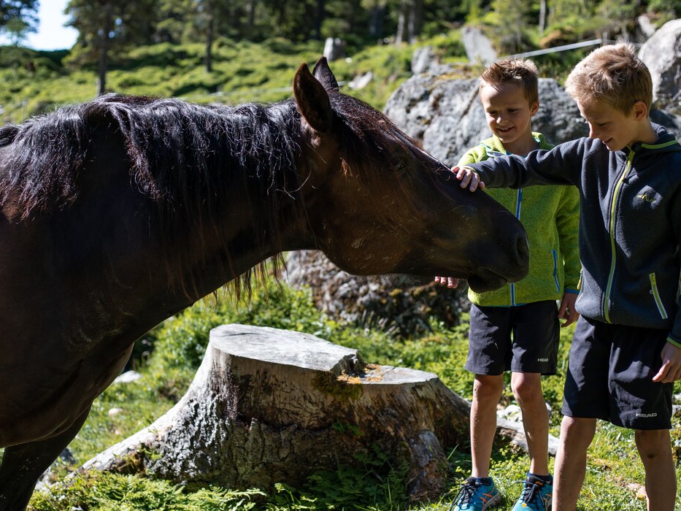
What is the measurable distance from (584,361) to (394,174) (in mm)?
1100

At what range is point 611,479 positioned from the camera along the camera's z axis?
342 cm

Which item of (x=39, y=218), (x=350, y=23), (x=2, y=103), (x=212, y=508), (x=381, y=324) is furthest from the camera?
(x=350, y=23)

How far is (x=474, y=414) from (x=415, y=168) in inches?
57.5

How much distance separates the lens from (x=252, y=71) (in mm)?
36805

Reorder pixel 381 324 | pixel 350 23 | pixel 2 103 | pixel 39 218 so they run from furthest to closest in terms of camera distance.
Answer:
pixel 350 23, pixel 2 103, pixel 381 324, pixel 39 218

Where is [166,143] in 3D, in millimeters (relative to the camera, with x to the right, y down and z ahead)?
(-564, -363, 2141)

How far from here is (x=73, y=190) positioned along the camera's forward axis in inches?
83.1

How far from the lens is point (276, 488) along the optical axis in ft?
11.7

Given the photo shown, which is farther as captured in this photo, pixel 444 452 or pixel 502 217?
pixel 444 452

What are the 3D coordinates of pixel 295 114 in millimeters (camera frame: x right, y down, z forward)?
(-152, -472, 2212)

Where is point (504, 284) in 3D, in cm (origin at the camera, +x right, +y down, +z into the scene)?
(60, 11, 239)

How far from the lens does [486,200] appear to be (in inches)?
91.2

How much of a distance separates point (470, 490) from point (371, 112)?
1892 mm

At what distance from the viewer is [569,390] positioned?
2.58 metres

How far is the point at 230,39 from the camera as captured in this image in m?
46.4

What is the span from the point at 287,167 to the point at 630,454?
9.22 ft

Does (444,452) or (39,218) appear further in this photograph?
(444,452)

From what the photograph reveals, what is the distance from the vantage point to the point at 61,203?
82.8 inches

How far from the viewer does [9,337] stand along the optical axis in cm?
205

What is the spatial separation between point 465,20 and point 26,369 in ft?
138

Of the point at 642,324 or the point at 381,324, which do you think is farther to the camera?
the point at 381,324

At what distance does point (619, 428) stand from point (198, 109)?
10.6ft
